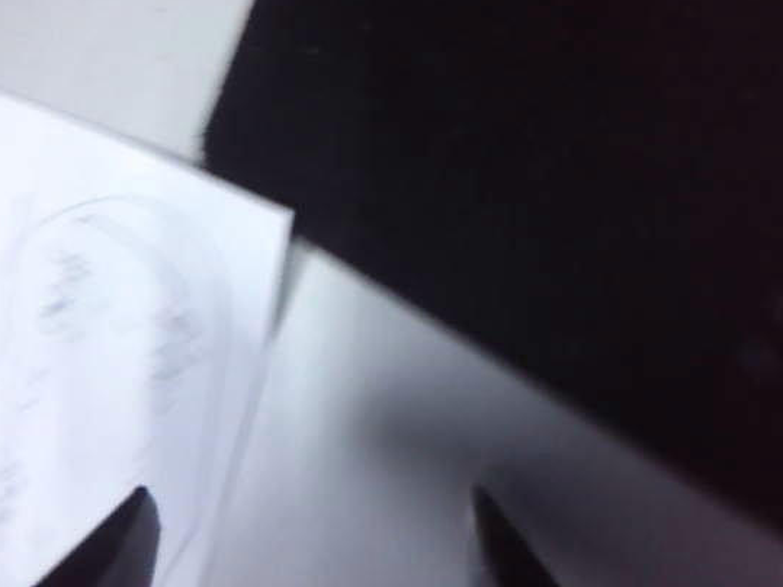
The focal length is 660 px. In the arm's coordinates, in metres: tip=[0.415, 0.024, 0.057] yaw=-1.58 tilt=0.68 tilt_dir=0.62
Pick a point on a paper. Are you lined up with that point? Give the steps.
Paper: at (92, 281)
Spot straight below the gripper: (390, 439)
Offset right in the image ≈ -0.074 m
Offset up in the image ≈ 0.025 m
Image right, in the arm's axes = (cos(yaw), sin(yaw)) = (cos(-1.58), sin(-1.58)) = (-0.009, -1.000)
Image up, in the arm's axes = (-sin(yaw), cos(yaw)) = (1.000, -0.009)
Move = offset right × image right + offset up × image up = -0.074 × (-0.009, -1.000) + 0.025 × (1.000, -0.009) = (0.026, 0.074) m
New position = tip + move = (0.415, 0.024) + (0.026, 0.074) = (0.441, 0.098) m
Length of the move = √(0.026² + 0.074²) = 0.078 m
Lined up (within 0.02 m)? 0.078 ≥ 0.02, so no
